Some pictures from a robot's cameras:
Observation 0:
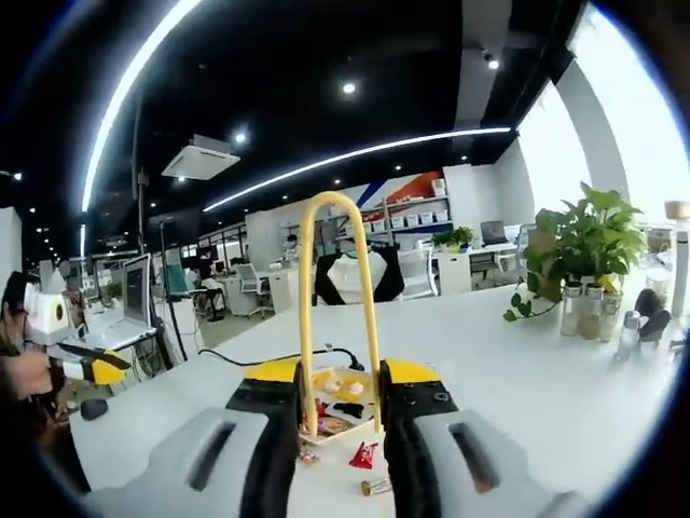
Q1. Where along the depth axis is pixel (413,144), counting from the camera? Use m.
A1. ~3.86 m

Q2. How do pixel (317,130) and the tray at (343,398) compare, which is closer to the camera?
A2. The tray at (343,398)

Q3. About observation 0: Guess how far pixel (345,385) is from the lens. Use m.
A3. ~0.39 m

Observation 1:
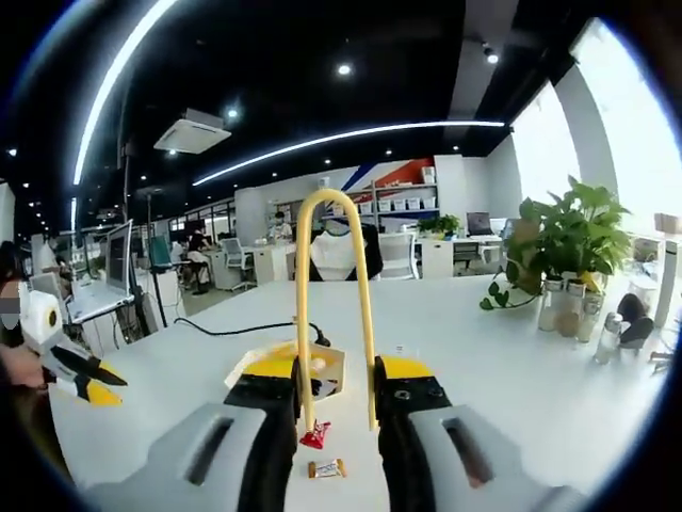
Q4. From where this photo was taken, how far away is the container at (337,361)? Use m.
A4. ~0.38 m

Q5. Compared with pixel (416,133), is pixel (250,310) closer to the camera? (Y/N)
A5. Y

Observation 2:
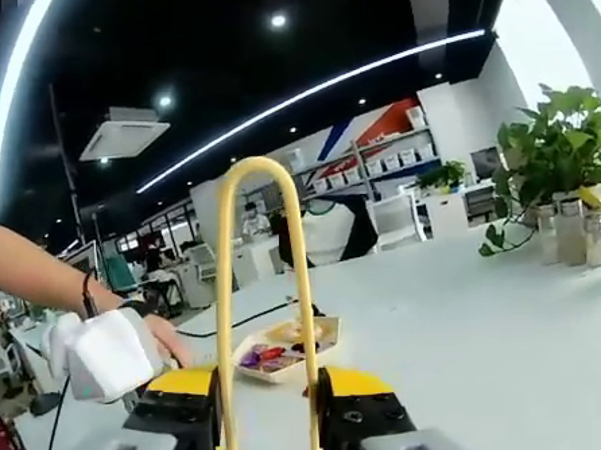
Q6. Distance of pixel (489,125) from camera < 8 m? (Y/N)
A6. Y

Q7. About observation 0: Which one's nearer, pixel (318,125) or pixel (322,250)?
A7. Pixel (318,125)

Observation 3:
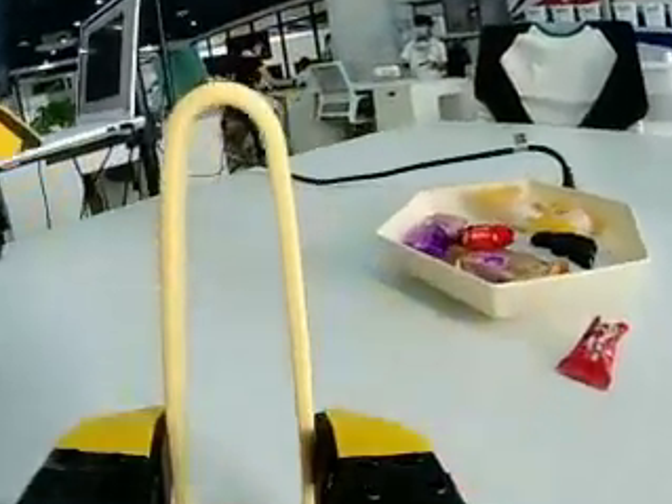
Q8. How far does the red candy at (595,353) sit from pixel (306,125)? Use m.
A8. ~4.15 m

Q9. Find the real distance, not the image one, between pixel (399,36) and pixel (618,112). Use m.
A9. ~4.68 m

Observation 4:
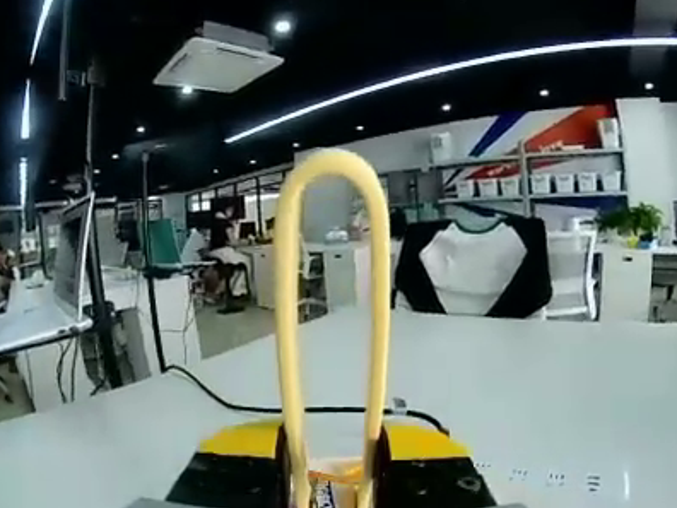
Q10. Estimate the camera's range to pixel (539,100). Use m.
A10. ~3.99 m

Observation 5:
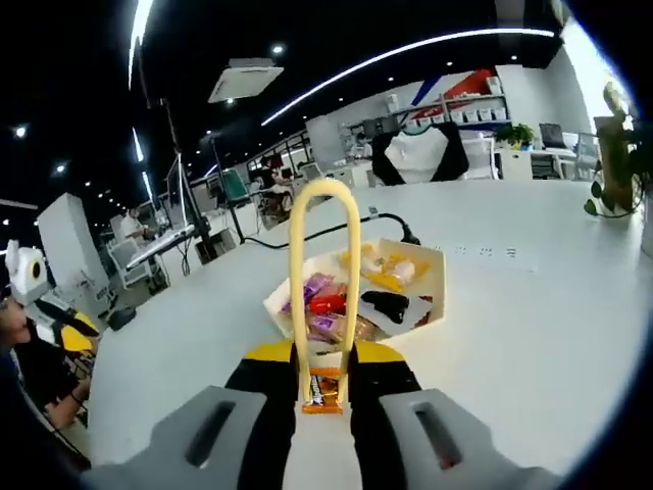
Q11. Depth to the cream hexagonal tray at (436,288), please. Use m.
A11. ~0.20 m

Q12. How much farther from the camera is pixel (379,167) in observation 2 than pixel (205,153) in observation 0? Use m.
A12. 2.46 m

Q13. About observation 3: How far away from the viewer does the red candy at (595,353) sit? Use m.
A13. ~0.19 m

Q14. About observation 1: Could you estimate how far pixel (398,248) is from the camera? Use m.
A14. ~2.37 m

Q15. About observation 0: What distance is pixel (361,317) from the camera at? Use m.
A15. ~0.86 m

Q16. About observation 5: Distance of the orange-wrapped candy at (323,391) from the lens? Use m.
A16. ~0.11 m

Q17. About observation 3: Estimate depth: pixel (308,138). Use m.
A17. ~4.18 m

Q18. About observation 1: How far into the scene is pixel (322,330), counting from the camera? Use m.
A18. ~0.56 m

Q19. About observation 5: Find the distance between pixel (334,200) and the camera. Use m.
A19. ~0.94 m

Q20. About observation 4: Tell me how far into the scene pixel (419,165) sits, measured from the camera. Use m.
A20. ~5.20 m

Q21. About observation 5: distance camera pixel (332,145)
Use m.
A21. ~5.06 m

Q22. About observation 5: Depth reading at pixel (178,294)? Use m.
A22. ~0.43 m

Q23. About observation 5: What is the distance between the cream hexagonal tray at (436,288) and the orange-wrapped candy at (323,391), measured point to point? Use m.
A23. ~0.15 m

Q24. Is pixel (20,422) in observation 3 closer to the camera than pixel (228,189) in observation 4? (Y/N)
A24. Y

